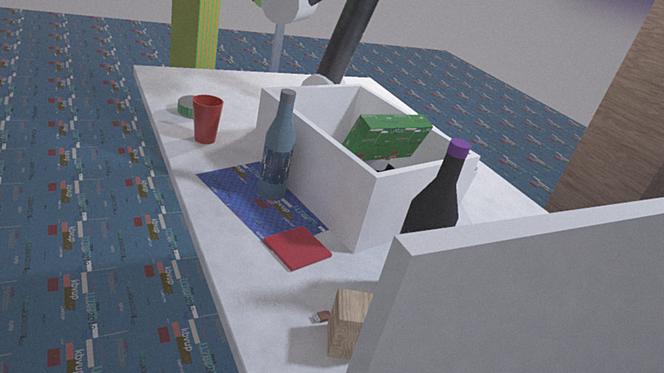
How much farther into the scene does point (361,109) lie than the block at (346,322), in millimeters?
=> 591mm
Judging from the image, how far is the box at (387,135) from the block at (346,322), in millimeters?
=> 413mm
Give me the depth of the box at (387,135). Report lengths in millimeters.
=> 925mm
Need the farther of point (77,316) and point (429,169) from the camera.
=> point (77,316)
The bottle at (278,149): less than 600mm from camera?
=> no
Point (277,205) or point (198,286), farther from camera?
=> point (198,286)
